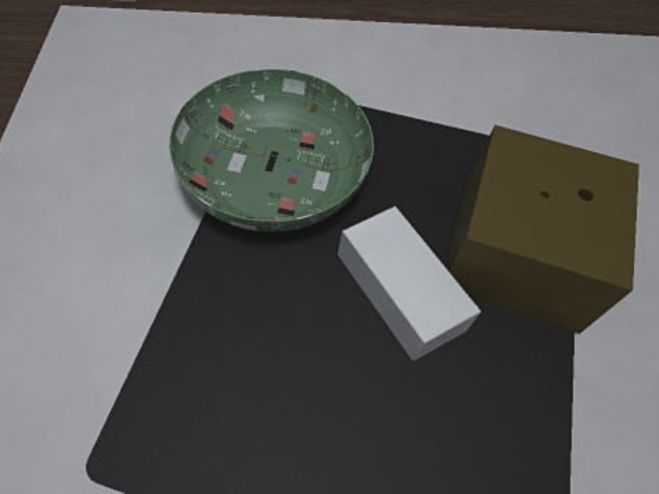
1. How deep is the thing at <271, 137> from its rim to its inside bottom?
4 centimeters
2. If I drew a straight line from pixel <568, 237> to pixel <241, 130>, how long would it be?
26 centimeters
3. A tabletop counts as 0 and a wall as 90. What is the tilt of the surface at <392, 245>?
0 deg
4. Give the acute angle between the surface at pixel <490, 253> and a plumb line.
1 deg
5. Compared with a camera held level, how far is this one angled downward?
58 deg
